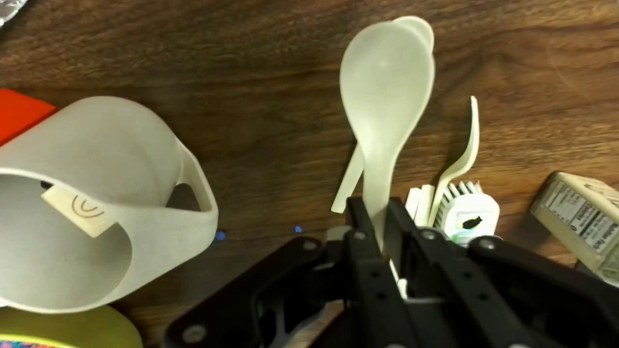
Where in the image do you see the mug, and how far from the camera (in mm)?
[107, 149], 170 mm

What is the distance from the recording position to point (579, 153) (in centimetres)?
27.2

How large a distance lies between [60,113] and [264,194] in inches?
5.32

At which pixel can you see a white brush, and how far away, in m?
[469,213], 0.257 m

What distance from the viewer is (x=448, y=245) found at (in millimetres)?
123

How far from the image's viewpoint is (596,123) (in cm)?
26.0

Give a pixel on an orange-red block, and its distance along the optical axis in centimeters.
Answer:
(19,113), 20.2 centimeters

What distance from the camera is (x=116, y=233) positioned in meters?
0.203

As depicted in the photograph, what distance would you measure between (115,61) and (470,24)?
0.218m

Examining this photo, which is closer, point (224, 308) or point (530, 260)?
point (224, 308)

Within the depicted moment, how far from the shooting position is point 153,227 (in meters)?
0.162

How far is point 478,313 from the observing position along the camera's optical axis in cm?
8.2

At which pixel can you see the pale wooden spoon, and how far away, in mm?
[387, 82], 145 mm

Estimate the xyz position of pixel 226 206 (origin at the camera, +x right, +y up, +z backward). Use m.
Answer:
(-0.066, -0.023, -0.271)

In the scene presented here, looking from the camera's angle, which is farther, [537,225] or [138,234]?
[537,225]

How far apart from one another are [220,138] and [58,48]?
10.5cm

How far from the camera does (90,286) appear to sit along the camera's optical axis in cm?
17.6

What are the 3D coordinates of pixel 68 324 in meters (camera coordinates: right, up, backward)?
(-0.176, -0.107, -0.257)

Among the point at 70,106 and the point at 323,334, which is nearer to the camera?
the point at 323,334

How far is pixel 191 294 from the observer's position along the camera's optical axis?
314mm

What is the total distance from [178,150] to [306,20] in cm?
11.5
